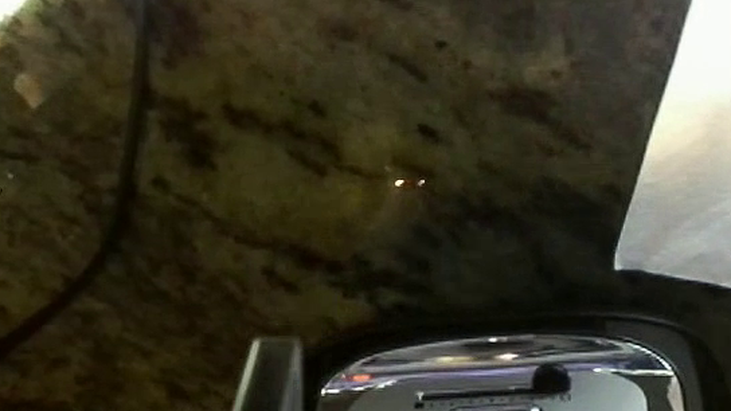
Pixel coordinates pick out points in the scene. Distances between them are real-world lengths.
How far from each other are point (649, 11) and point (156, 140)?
18.8 cm

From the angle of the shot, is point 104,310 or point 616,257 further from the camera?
point 104,310

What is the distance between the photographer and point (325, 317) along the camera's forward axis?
41.3cm

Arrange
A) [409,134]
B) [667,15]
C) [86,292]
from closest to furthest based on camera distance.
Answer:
1. [667,15]
2. [409,134]
3. [86,292]

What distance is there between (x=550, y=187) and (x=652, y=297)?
64 mm

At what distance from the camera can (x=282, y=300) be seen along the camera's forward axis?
1.350 ft

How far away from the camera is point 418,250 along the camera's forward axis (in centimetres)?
39.4

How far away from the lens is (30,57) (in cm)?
37.7

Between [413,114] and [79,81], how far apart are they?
127 millimetres

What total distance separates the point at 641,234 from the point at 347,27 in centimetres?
13.5

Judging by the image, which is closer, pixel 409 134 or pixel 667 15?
pixel 667 15

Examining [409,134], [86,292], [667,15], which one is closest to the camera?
[667,15]

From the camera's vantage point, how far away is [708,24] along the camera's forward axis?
1.121 ft

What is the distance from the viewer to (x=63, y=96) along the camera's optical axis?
0.38 meters

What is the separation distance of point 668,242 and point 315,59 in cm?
15.1

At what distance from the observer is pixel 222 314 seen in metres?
0.42

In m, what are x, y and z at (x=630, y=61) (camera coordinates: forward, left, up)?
(0.352, -0.094, 0.051)

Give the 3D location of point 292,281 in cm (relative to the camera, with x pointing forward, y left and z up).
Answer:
(40.7, 3.0, -3.2)

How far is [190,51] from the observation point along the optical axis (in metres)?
0.37

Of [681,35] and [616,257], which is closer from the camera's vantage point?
[681,35]

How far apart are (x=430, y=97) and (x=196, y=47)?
3.46 inches

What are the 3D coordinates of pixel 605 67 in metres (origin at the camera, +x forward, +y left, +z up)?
(0.354, -0.085, 0.049)

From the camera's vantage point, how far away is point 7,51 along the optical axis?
1.237ft
